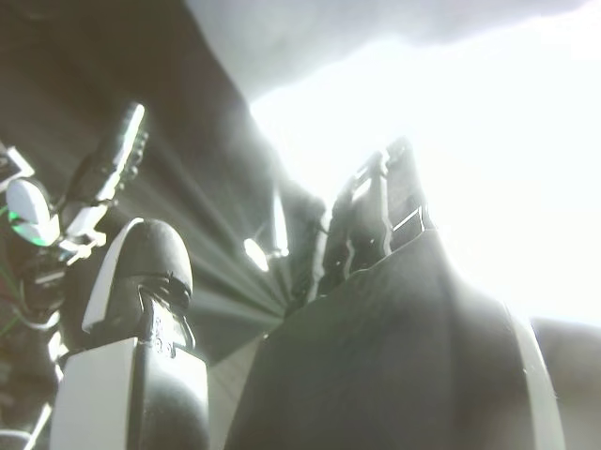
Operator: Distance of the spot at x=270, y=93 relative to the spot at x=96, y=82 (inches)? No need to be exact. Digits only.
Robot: 13
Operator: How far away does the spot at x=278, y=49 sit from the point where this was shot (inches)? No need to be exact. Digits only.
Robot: 15
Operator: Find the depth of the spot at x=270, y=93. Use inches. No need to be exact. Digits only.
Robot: 17
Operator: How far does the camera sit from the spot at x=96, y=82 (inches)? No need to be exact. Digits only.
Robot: 20
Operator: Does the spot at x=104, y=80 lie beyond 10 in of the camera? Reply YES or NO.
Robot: YES
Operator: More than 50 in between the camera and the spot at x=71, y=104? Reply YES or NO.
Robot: NO
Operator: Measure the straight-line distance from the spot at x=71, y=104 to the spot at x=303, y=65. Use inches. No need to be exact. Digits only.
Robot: 17
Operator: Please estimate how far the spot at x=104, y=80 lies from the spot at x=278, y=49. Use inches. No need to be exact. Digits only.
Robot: 13
